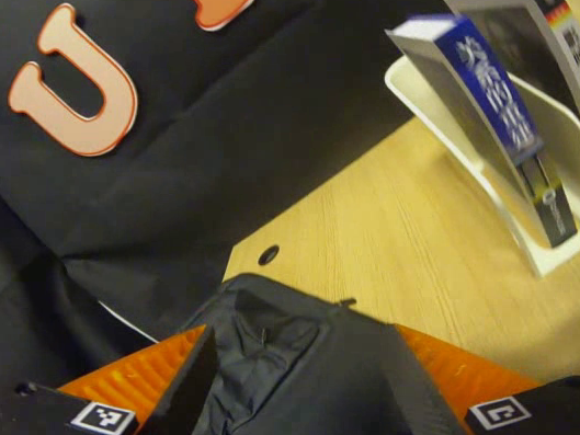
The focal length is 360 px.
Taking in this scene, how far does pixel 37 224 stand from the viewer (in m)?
0.81

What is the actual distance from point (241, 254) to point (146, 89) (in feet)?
1.50

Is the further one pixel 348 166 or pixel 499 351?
pixel 348 166

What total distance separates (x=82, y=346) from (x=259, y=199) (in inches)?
26.54

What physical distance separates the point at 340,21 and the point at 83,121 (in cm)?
56.1

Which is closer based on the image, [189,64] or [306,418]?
[306,418]

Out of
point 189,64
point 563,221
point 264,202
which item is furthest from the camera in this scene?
point 264,202

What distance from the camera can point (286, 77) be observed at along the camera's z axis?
577 mm

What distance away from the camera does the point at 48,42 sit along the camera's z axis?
0.50 meters

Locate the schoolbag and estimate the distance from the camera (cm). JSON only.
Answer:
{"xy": [292, 409], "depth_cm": 32.1}

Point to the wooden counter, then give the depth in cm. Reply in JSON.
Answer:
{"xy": [423, 255], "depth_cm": 42.0}

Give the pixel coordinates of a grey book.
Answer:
[555,57]

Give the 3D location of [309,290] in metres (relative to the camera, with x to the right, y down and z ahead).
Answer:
(0.030, 0.130, 0.534)

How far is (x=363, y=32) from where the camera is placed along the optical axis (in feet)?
1.72

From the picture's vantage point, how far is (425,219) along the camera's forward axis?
46.3cm

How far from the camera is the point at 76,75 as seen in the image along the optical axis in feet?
1.82

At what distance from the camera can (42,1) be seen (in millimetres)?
439

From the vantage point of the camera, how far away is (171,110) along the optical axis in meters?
0.61

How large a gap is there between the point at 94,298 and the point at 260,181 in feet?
2.23

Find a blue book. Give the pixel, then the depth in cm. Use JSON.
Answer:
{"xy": [500, 101], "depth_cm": 18.9}

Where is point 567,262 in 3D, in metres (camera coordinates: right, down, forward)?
(0.270, 0.061, 0.264)
